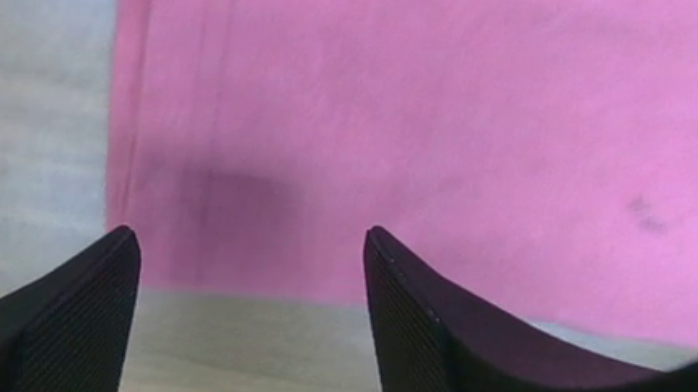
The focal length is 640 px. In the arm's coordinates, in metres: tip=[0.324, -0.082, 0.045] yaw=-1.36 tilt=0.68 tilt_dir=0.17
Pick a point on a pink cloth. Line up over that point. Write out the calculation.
Pink cloth: at (459, 7)
Where the gripper would land: (250, 193)
Offset right in the image ~ 0.057 m
Offset up in the image ~ 0.052 m
Image right, in the arm's axes = (cos(yaw), sin(yaw)) = (cos(-1.36), sin(-1.36)) = (0.209, -0.978)
Image up, in the arm's axes = (-sin(yaw), cos(yaw)) = (0.978, 0.209)
Move = offset right * image right + offset up * image up = 0.057 * (0.209, -0.978) + 0.052 * (0.978, 0.209) = (0.063, -0.045) m
Target = tip + move = (0.324, -0.082) + (0.063, -0.045) = (0.387, -0.127) m
Distance to move = sqrt(0.063**2 + (-0.045)**2) = 0.077 m
Already lined up (within 0.02 m)? 0.077 >= 0.02, so no
